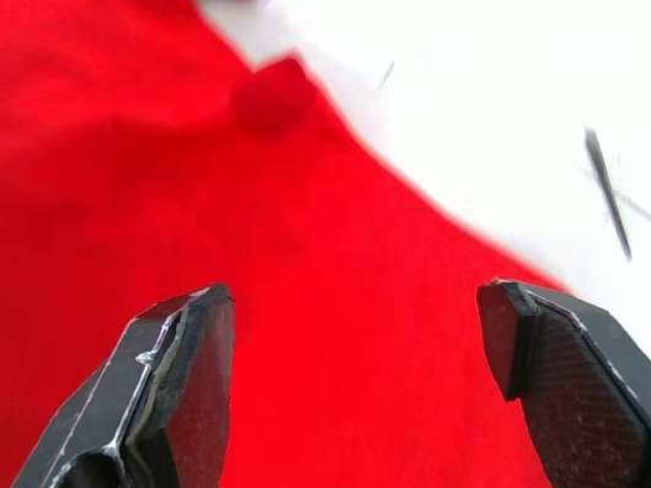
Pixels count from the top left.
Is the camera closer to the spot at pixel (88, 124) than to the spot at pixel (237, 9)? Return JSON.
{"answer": true}
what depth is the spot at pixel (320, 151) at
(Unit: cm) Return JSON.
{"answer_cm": 19.8}
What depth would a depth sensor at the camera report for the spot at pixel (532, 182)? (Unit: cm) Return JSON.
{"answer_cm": 21.9}
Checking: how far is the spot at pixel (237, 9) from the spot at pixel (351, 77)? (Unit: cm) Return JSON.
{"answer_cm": 6.1}
